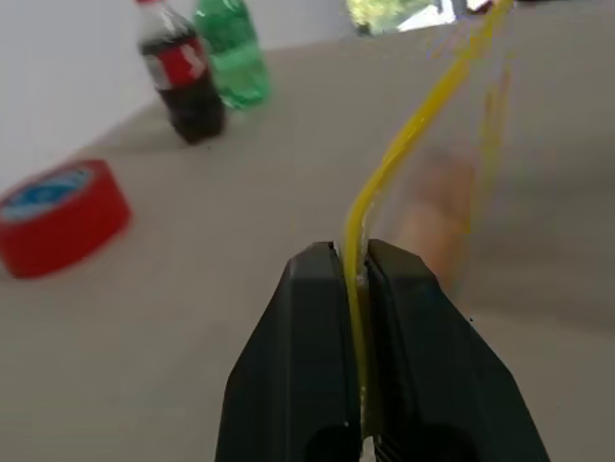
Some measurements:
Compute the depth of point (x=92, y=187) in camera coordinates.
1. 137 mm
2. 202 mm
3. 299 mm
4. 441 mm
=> 4
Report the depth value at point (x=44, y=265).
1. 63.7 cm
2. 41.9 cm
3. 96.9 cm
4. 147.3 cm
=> 2
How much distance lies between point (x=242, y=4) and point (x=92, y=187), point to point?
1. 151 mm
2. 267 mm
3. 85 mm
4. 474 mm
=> 2
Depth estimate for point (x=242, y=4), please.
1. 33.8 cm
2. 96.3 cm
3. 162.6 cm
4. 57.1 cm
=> 4
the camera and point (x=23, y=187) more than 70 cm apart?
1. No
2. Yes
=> 1
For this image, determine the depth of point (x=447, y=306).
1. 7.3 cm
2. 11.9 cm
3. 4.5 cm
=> 1
